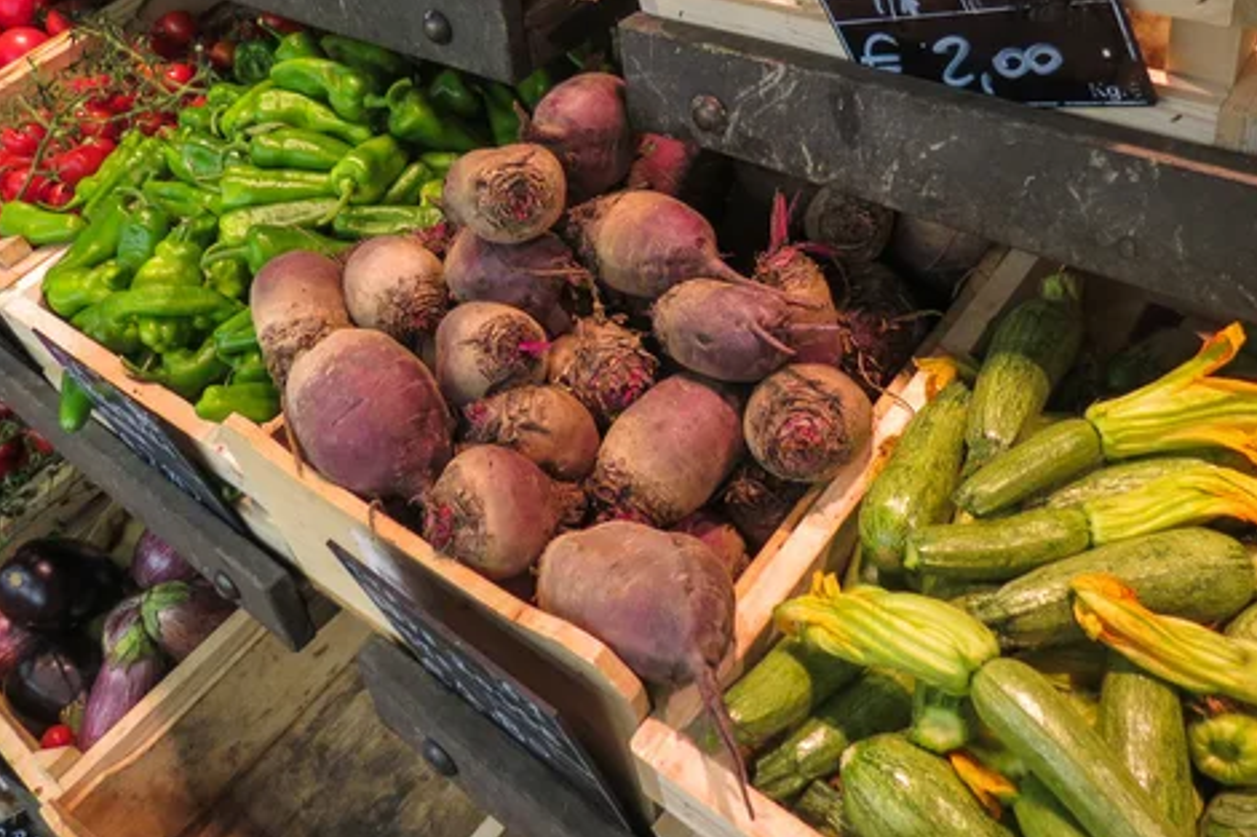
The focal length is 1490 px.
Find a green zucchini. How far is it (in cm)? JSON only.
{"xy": [1135, 562], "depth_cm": 73.2}
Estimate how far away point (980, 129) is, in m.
0.769
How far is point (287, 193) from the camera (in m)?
1.198
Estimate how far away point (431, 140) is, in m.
1.228
